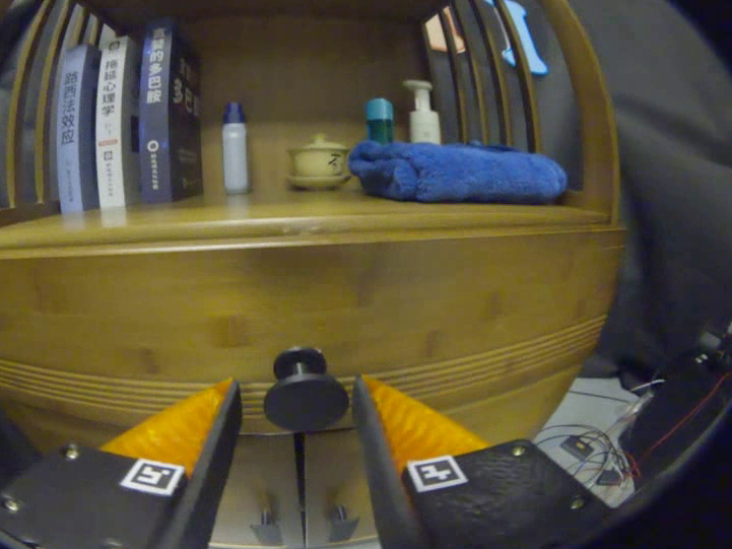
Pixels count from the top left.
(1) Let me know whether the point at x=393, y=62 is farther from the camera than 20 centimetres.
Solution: Yes
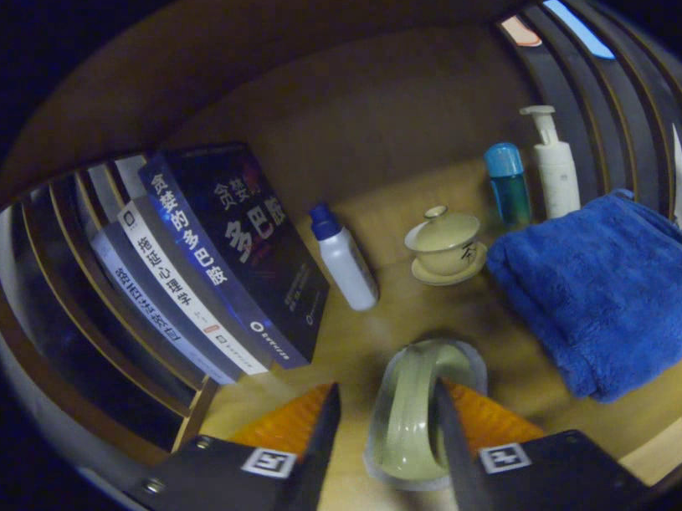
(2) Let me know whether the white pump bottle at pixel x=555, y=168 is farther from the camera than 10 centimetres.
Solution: Yes
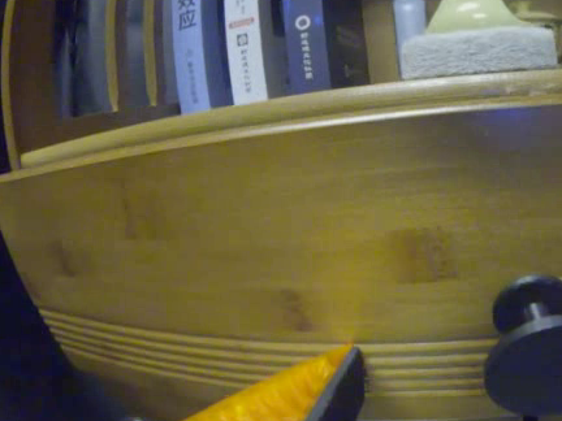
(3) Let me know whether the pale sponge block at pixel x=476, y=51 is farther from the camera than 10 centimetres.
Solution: Yes
